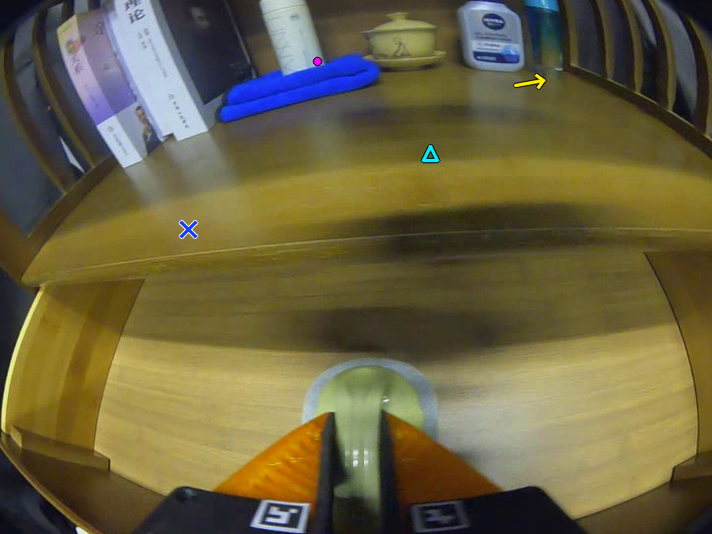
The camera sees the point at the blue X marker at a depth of 0.121 metres.
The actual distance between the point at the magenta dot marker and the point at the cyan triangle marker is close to 0.214 metres.
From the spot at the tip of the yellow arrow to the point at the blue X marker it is 0.314 metres.
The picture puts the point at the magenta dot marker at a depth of 0.239 metres.
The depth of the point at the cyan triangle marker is 0.123 metres.
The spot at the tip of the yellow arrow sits 0.209 metres from the camera.
